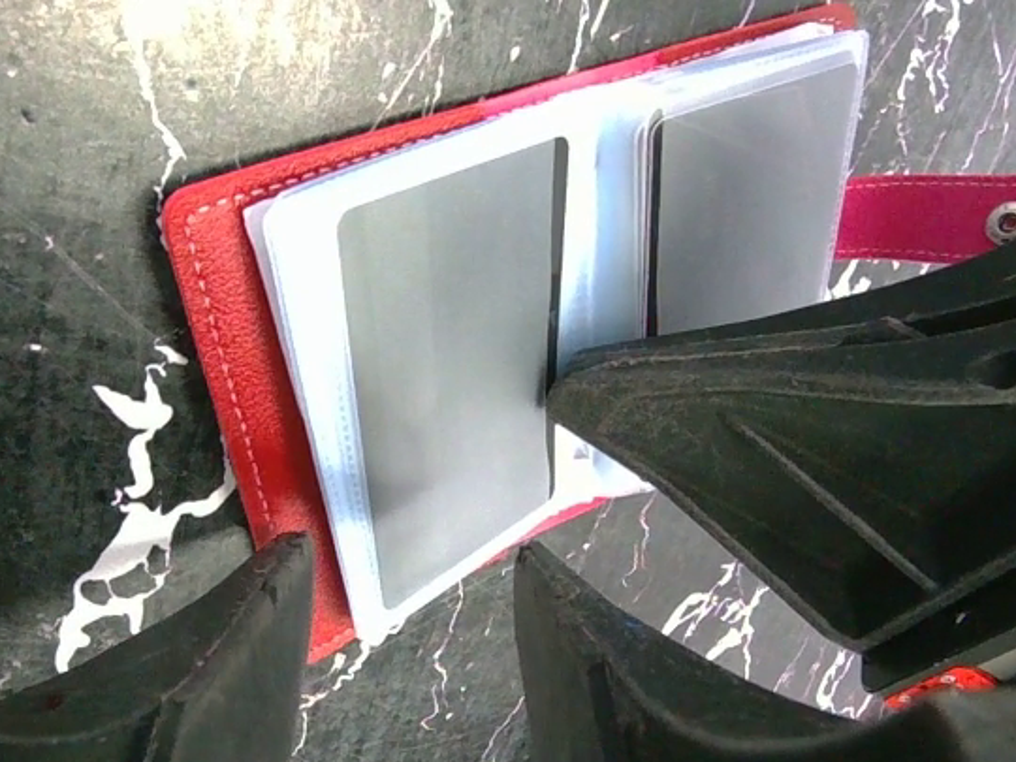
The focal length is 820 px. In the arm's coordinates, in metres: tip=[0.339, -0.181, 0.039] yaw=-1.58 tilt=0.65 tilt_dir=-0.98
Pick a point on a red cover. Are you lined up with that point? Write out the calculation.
Red cover: at (206, 236)
Going straight down, the gripper lands at: (370, 518)
Error right in the picture ≈ -0.025 m
Error up in the picture ≈ 0.058 m
Picture right, in the arm's axes = (cos(yaw), sin(yaw)) = (cos(-1.58), sin(-1.58)) = (-0.009, -1.000)
Picture up, in the arm's axes = (-sin(yaw), cos(yaw)) = (1.000, -0.009)
Move = error right × picture right + error up × picture up = -0.025 × (-0.009, -1.000) + 0.058 × (1.000, -0.009) = (0.058, 0.024) m
New position = tip + move = (0.339, -0.181) + (0.058, 0.024) = (0.397, -0.157) m
Length of the move = √(0.058² + 0.024²) = 0.063 m
Lined up (within 0.02 m)? 0.063 ≥ 0.02, so no
